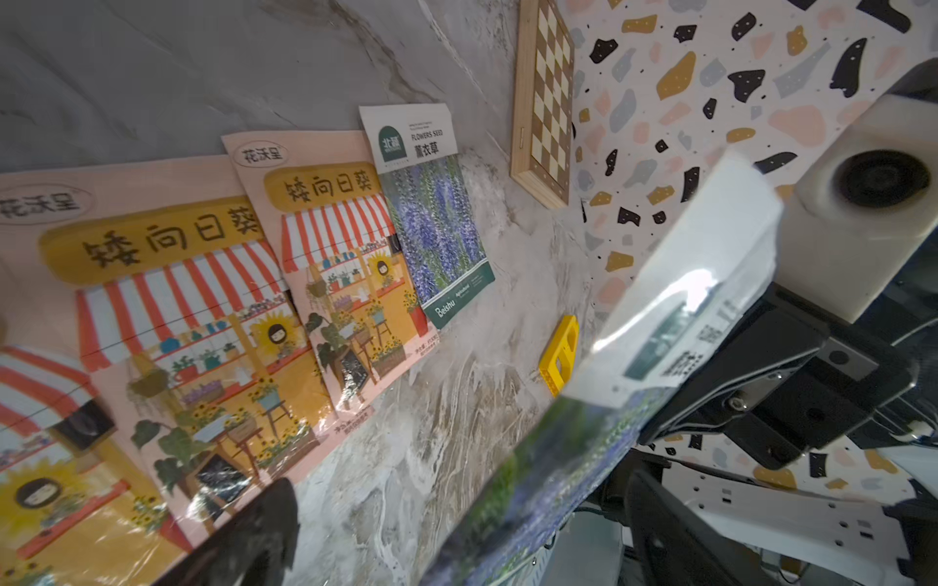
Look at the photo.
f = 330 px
With respect to the packet near column 308, row 176, does a leftward slide of the gripper in the camera image move it away from it or toward it?

toward it

If the gripper shifted slightly right, as seen from its camera, would its distance to the packet near column 308, row 176 become larger or smaller?

larger

